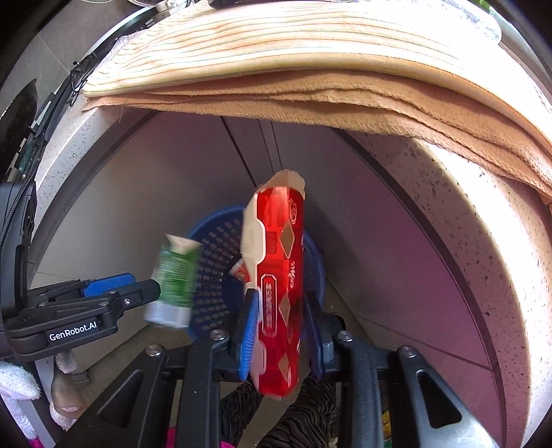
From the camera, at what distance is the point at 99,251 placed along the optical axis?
0.276 m

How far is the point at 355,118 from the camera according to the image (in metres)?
0.076

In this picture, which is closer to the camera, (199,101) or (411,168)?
(411,168)

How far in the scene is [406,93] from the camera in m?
0.062

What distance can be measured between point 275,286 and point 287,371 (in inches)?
1.95

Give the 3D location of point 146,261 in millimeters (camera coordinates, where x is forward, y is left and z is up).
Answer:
(399, 287, -49)

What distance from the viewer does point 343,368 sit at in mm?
62

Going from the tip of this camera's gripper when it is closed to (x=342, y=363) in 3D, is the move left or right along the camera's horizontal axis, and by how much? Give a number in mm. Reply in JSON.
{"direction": "right", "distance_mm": 22}

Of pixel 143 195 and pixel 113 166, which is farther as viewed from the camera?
pixel 143 195

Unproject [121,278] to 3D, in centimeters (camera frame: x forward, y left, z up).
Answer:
(15.5, 14.4, -3.7)

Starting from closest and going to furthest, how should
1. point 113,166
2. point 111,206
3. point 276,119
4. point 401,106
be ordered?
point 401,106 < point 276,119 < point 113,166 < point 111,206

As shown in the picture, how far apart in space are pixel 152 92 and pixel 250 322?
0.580 ft

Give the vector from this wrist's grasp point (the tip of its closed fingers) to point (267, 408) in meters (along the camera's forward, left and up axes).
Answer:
(0.440, 0.037, -0.561)

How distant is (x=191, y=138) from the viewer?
10.03 inches

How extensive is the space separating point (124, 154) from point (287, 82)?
230 millimetres

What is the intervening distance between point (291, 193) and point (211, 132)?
22.4 centimetres

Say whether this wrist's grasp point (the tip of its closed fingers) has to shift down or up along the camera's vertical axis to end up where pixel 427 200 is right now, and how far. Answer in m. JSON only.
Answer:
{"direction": "up", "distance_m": 0.054}

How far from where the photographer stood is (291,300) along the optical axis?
4.25 inches

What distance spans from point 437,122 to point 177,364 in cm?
14.3

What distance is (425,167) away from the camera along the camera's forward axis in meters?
0.068

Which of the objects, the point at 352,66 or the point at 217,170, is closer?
the point at 352,66

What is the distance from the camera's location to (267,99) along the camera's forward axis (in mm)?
98

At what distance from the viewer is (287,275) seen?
11.0 centimetres

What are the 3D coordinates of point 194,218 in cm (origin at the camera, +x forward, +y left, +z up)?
(40.6, 16.8, 4.1)

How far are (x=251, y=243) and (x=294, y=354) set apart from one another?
6.7 cm

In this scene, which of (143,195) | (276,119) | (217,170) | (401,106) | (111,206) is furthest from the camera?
(217,170)

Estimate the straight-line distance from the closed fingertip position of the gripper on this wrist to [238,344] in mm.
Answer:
57
